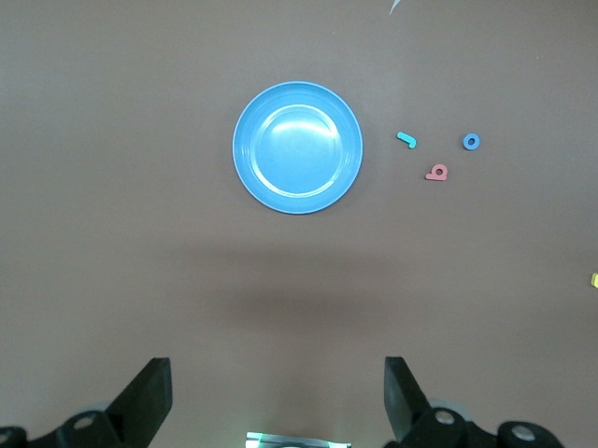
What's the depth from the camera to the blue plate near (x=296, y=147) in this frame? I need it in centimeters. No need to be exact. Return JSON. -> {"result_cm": 57}
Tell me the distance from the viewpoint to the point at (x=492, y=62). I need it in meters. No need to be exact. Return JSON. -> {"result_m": 0.55}
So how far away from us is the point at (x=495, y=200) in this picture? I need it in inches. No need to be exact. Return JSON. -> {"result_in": 23}
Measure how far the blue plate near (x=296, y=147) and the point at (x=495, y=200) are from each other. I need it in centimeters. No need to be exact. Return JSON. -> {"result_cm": 33}
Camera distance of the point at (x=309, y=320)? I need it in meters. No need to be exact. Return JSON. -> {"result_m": 0.62}
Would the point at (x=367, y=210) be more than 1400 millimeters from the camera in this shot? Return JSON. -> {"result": false}
